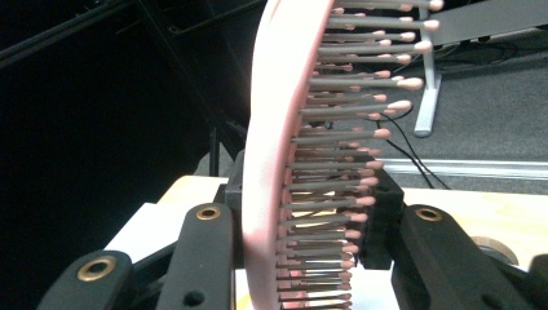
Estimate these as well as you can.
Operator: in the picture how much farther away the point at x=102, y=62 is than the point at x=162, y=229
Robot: 622mm.
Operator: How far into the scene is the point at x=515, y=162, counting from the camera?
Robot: 990mm.
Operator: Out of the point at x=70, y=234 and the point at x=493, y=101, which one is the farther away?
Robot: The point at x=493, y=101.
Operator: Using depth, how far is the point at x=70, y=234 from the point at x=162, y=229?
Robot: 779mm.
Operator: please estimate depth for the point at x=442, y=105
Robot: 1369mm.
